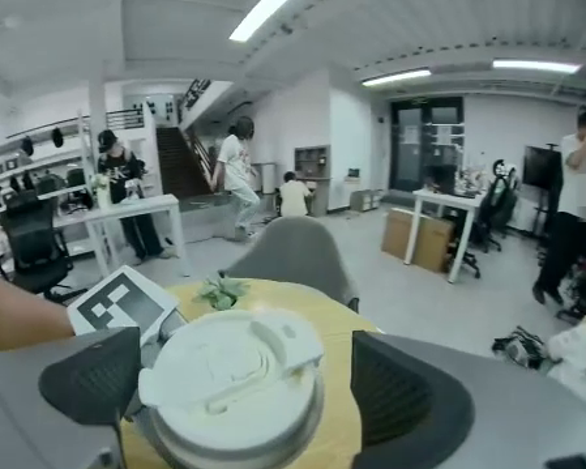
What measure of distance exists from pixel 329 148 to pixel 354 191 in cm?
122.1

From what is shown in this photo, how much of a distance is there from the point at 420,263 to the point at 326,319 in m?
2.155

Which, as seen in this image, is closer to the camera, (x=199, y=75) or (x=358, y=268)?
(x=358, y=268)

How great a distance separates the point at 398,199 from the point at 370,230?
2.598m

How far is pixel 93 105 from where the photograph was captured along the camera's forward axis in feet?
5.479

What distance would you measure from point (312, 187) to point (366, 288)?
239.1cm

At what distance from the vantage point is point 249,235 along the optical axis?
9.518 feet

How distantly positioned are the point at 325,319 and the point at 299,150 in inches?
162.40

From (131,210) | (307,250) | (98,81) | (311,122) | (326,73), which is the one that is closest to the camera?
(307,250)

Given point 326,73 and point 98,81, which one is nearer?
point 98,81

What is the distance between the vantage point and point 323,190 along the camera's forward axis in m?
3.843

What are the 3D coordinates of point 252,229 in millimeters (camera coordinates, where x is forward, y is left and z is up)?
(3161, 652, 86)

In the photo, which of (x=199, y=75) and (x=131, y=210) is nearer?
(x=131, y=210)

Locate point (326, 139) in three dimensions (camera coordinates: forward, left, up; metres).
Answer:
(3.530, -0.678, 1.748)

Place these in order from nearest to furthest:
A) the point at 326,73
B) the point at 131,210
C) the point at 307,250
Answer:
the point at 307,250
the point at 131,210
the point at 326,73

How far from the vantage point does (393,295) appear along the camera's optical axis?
5.404 feet

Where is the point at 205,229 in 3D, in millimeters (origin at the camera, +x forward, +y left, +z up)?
(3134, 1483, 92)

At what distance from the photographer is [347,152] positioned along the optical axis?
388.7 cm

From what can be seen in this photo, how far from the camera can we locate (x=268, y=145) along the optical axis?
181.55 inches

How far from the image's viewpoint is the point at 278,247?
79.6 centimetres

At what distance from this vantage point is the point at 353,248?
99.96 inches

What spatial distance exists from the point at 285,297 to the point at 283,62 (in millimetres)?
3992

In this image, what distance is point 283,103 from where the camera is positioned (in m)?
3.917
